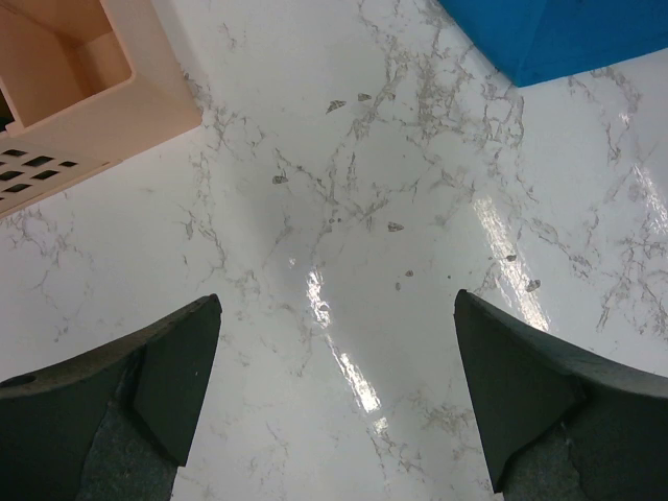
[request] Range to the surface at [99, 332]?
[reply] 29.4 cm
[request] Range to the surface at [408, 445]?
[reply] 29.3 cm
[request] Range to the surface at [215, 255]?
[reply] 28.7 cm
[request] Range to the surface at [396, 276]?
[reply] 28.4 cm
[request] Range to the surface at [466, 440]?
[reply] 29.2 cm
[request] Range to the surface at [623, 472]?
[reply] 6.3 cm
